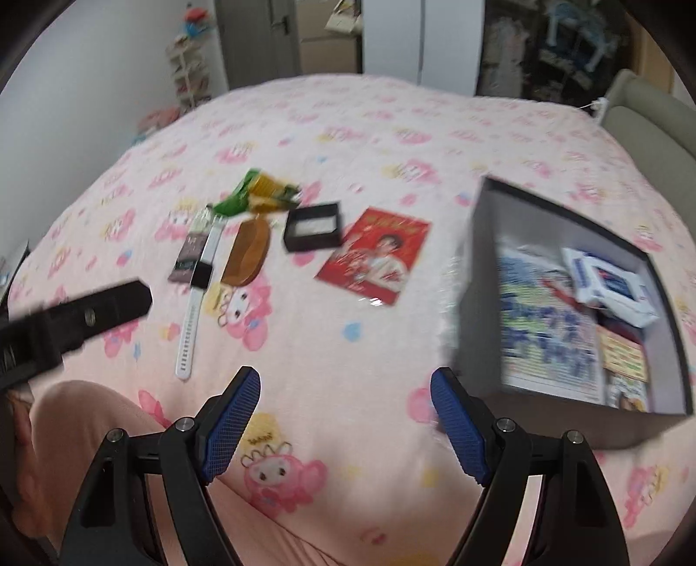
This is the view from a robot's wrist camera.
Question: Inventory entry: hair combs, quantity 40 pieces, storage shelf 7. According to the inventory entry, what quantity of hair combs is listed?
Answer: The entry lists 40 pieces.

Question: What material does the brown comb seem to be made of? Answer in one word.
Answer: Wood

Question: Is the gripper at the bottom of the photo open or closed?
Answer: It is open

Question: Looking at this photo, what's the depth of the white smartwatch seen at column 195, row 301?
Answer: From where the picture was taken, the white smartwatch seen at column 195, row 301 is about 27.5cm away.

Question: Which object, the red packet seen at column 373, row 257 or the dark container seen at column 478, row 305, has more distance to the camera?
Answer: Between the red packet seen at column 373, row 257 and the dark container seen at column 478, row 305, the object deeper in the scene is the red packet.

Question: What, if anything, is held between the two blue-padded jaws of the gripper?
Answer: Nothing at all

